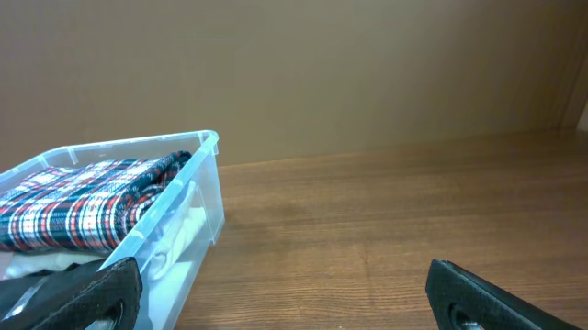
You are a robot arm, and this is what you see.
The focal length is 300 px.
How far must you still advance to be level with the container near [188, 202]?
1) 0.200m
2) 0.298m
1) 0.200m
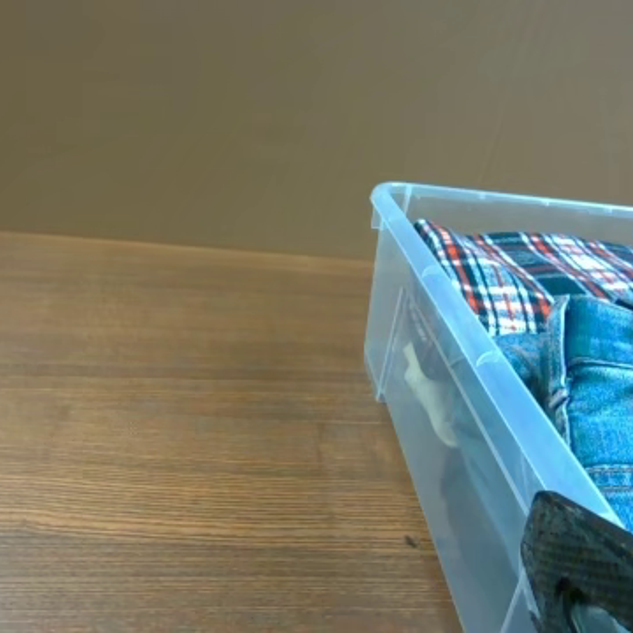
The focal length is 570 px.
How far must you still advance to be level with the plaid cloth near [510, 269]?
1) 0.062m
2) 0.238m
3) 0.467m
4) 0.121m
2) 0.238m
